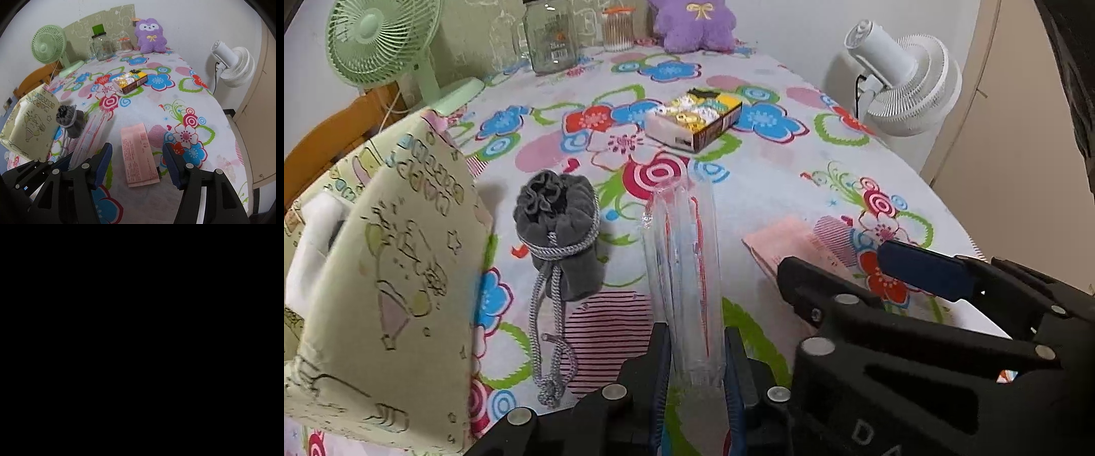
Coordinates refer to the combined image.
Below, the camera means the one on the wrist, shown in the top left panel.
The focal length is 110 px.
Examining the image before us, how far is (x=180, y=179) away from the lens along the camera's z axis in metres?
0.07

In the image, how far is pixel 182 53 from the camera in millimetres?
521

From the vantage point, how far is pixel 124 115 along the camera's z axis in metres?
0.19

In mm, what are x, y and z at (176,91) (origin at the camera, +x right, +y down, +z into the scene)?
(84, -57, 214)

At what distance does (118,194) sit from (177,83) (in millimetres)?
252

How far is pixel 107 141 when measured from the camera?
0.16 meters

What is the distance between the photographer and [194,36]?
16.40 inches

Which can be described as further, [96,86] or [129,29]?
[129,29]

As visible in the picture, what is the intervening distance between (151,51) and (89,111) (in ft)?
1.26

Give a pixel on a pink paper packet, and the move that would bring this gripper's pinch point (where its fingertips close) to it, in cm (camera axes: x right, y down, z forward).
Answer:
(138, 155), offset (0.0, 1.5, 1.2)

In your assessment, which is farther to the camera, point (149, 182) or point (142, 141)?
point (142, 141)

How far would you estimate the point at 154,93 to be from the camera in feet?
0.72

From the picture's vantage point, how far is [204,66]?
22.18 inches

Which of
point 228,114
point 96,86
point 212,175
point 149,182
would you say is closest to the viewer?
point 212,175

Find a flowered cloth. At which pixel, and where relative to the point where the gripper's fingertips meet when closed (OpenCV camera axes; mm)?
[172,107], offset (64, -57, 59)

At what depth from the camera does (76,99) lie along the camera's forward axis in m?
0.26

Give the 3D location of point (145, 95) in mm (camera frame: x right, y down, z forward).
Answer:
(18, -47, 218)

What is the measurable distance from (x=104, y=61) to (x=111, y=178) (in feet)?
1.57

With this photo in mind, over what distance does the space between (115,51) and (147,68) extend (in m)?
0.35
